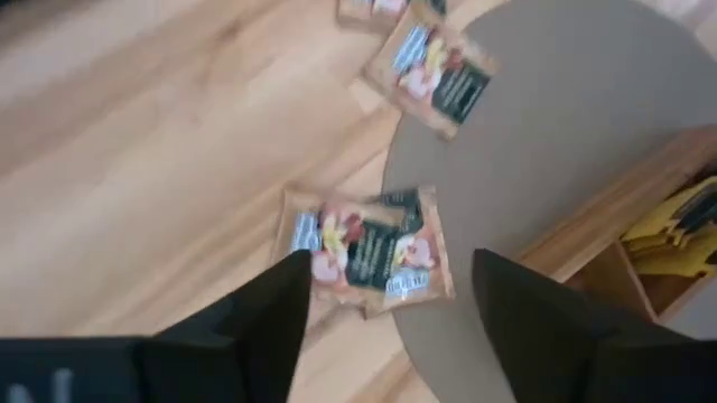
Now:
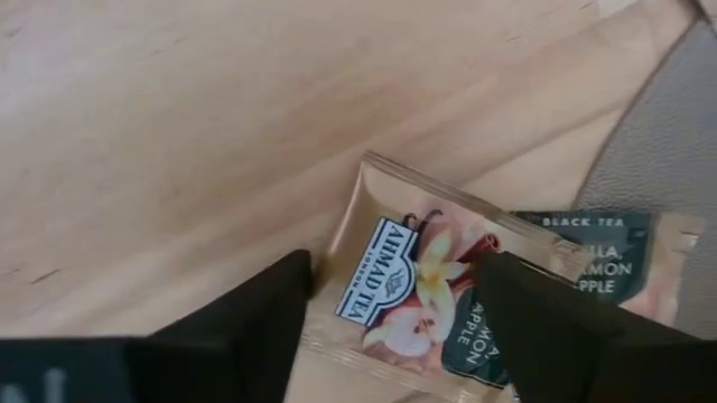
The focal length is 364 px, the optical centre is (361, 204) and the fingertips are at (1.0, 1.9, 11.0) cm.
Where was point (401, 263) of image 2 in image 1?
[313, 233]
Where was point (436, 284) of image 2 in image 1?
[334, 241]
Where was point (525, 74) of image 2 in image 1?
[342, 142]
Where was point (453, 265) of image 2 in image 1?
[340, 230]
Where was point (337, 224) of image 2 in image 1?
[279, 219]
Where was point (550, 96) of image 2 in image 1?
[356, 148]
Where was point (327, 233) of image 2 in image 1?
[276, 225]
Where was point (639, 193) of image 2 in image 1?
[405, 181]
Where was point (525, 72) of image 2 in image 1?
[341, 141]
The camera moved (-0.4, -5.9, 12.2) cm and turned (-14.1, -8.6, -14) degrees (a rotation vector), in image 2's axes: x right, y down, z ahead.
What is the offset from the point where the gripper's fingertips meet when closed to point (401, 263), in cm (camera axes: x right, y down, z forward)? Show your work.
Match in image 1: (313, 233)
Lens distortion: small
Corrected for the turn = (313, 233) rotated by (14.1, 8.6, 14) degrees = (373, 138)
Disparity in y = 138 - 263 = -125 px
Pixels from centre = 138 - 204 = -66 px
Depth = (focal length * move down - pixels from centre * move ahead) / disparity = (364 * (-5.9) - (-66) * 12.2) / (-125) = (-2147.6 - (-805.2)) / (-125) = -1342.4 / (-125) = 10.7 cm
Right of the camera = (x - centre x) * depth / focal length = (401 - 361) * 10.7 / 364 = 1.2 cm
Down from the camera = (y - centre y) * depth / focal length = (263 - 204) * 10.7 / 364 = 1.7 cm
Offset = (right, down, depth) - fingertips = (1.2, 1.7, 10.7) - (1.0, 1.9, 11.0) = (0.2, -0.2, -0.3) cm
Between the fingers? yes
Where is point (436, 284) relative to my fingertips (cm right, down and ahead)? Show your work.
Match in image 1: (334, 241)
Lens distortion: small
Corrected for the turn = (334, 241) rotated by (14.1, 8.6, 14) degrees = (391, 151)
Disparity in y = 151 - 284 = -133 px
Pixels from centre = 151 - 204 = -53 px
Depth = (focal length * move down - pixels from centre * move ahead) / disparity = (364 * (-5.9) - (-53) * 12.2) / (-133) = (-2147.6 - (-646.6)) / (-133) = -1501 / (-133) = 11.3 cm
Right of the camera = (x - centre x) * depth / focal length = (436 - 361) * 11.3 / 364 = 2.3 cm
Down from the camera = (y - centre y) * depth / focal length = (284 - 204) * 11.3 / 364 = 2.5 cm
Offset = (right, down, depth) - fingertips = (2.3, 2.5, 11.3) - (1.0, 1.9, 11.0) = (1.3, 0.6, 0.3) cm
Between the fingers? yes
